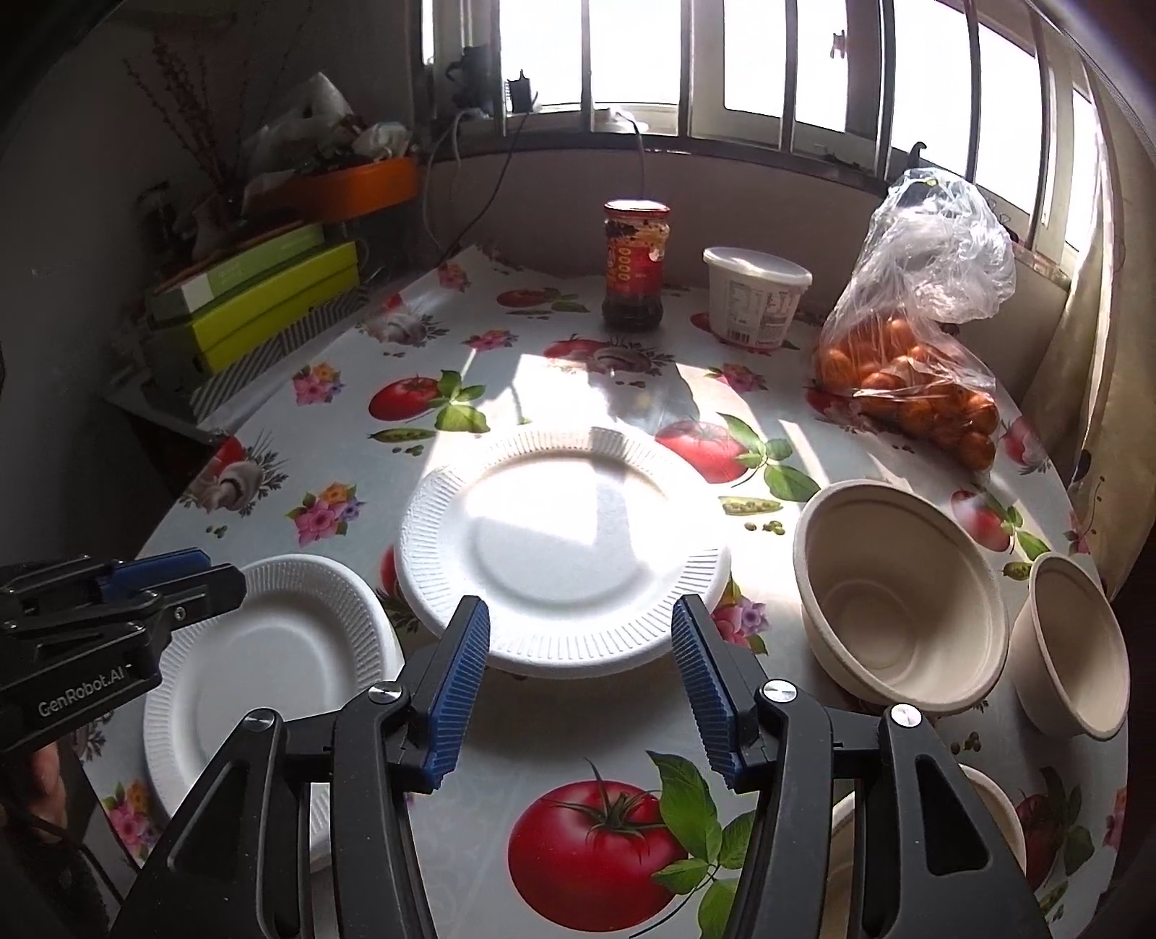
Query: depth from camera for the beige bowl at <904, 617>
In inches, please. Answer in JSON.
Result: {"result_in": 7.5}
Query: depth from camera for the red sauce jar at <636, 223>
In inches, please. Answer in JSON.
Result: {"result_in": 14.4}
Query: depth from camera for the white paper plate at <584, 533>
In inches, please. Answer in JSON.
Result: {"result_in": 9.5}
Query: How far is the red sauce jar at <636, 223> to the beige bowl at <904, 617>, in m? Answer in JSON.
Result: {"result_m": 0.390}
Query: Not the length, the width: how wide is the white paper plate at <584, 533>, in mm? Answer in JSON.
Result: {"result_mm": 167}
